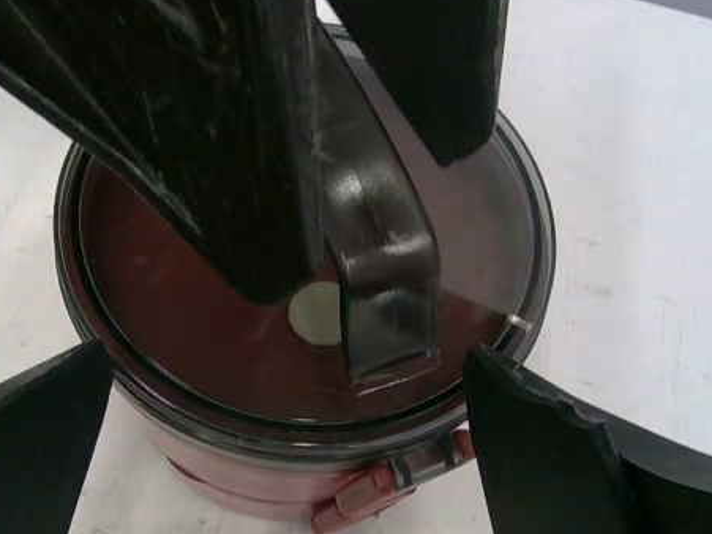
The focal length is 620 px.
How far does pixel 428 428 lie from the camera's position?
0.151m

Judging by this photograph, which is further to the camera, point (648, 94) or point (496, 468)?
point (648, 94)

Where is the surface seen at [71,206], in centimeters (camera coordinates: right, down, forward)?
(-7.9, -1.7, 16.6)

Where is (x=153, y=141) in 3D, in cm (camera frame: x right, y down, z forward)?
(-2.7, -1.7, 8.3)

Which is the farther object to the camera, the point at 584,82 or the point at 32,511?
the point at 584,82

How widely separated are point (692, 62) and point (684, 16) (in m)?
0.049

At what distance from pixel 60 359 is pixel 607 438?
10.6cm

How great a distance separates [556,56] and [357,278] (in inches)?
14.73

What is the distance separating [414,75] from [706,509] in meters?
0.109

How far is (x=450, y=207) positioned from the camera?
183 millimetres

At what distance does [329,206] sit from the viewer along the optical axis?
135 millimetres

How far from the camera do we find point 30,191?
33.2cm

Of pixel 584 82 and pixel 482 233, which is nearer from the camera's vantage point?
pixel 482 233

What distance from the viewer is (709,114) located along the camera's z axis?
17.32 inches

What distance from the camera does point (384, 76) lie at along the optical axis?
0.148 m

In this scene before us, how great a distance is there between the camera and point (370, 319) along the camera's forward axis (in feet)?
0.452

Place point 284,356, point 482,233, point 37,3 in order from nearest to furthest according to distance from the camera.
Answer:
point 37,3 → point 284,356 → point 482,233

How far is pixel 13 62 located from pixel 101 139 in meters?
0.014

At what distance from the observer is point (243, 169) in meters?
0.078

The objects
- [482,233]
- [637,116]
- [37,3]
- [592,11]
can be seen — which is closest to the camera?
[37,3]

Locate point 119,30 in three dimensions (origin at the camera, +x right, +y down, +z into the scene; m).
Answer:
(-0.030, -0.029, 0.076)

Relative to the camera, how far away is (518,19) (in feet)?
1.502

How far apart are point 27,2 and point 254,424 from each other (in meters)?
0.101
